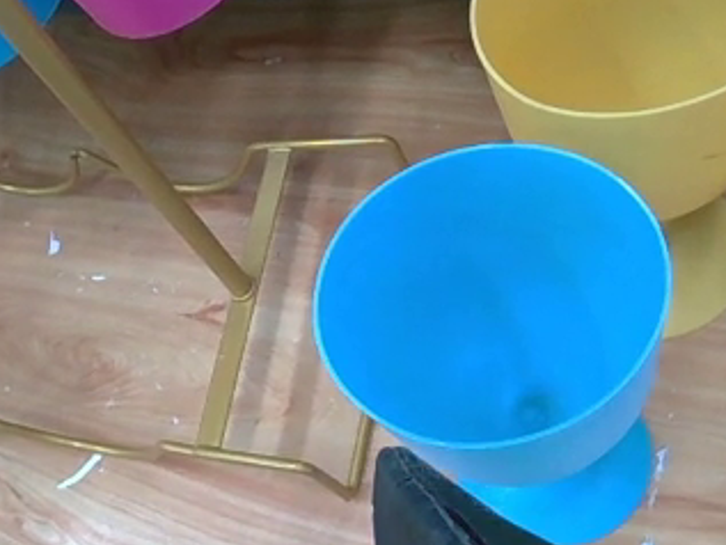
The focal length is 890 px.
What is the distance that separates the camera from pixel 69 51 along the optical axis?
0.554 metres

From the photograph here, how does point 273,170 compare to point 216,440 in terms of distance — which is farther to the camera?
point 273,170

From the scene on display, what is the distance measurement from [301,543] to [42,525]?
0.456ft

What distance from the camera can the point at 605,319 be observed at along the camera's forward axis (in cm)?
27.5

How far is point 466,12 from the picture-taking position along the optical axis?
474 mm

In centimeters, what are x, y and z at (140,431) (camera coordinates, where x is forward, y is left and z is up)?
(42.6, 11.0, -7.8)

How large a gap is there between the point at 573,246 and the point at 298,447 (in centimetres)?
18.3

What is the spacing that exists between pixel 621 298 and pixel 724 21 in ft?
0.333

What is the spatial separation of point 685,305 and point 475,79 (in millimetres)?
151

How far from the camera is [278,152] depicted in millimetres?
414

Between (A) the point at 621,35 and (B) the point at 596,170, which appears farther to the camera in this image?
(A) the point at 621,35

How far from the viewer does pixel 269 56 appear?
0.502m

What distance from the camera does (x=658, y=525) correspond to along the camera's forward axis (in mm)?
347

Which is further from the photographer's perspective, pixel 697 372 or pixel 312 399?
pixel 312 399

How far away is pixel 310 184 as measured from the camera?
0.457 metres

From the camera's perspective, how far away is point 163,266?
1.519 ft

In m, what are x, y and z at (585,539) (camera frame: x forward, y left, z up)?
(0.350, -0.084, -0.102)
